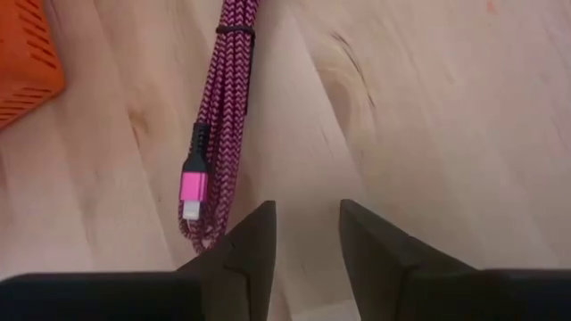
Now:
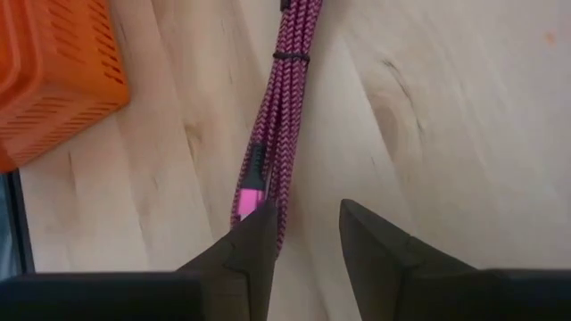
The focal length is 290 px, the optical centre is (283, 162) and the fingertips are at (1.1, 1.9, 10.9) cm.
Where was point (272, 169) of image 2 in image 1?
[218, 151]
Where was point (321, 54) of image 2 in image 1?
[267, 30]
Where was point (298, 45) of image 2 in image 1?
[240, 17]
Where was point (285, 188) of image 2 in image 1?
[233, 172]
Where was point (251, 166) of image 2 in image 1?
[194, 147]
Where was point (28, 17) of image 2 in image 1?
out of view
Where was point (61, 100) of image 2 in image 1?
out of view
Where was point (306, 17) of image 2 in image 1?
out of view
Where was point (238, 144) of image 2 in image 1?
[187, 131]
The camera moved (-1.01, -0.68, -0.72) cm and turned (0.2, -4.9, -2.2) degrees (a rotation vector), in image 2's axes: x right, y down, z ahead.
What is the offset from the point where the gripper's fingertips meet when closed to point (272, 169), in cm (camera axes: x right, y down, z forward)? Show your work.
Same point in image 1: (218, 151)
Lens distortion: small
Without the rotation = (218, 151) rotated by (-0.2, 4.9, 2.2) degrees = (244, 150)
Disparity in x = 244 - 272 = -28 px
Pixels from centre = 244 - 283 = -39 px
Depth = (focal length * move right - pixels from centre * move ahead) / disparity = (290 * (-1.01) - (-39) * (-0.72)) / (-28) = (-292.9 - 28.08) / (-28) = -320.98 / (-28) = 11.5 cm
Right of the camera = (x - centre x) * depth / focal length = (272 - 283) * 11.5 / 290 = -0.4 cm
Down from the camera = (y - centre y) * depth / focal length = (169 - 162) * 11.5 / 290 = 0.3 cm
Offset = (right, down, depth) - fingertips = (-0.4, 0.3, 11.5) - (1.1, 1.9, 10.9) = (-1.5, -1.6, 0.6) cm
Is that point where the fingertips would close? maybe
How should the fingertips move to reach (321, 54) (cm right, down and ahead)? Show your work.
Same point in image 1: (267, 30)
Lens distortion: small
Without the rotation = (267, 30) rotated by (-0.2, 4.9, 2.2) degrees = (297, 31)
Disparity in x = 297 - 321 = -24 px
Pixels from centre = 297 - 283 = 14 px
Depth = (focal length * move right - pixels from centre * move ahead) / disparity = (290 * (-1.01) - 14 * (-0.72)) / (-24) = (-292.9 - (-10.08)) / (-24) = -282.82 / (-24) = 11.8 cm
Right of the camera = (x - centre x) * depth / focal length = (321 - 283) * 11.8 / 290 = 1.5 cm
Down from the camera = (y - centre y) * depth / focal length = (54 - 162) * 11.8 / 290 = -4.4 cm
Offset = (right, down, depth) - fingertips = (1.5, -4.4, 11.8) - (1.1, 1.9, 10.9) = (0.4, -6.3, 0.9) cm
Is that point where the fingertips would close? no
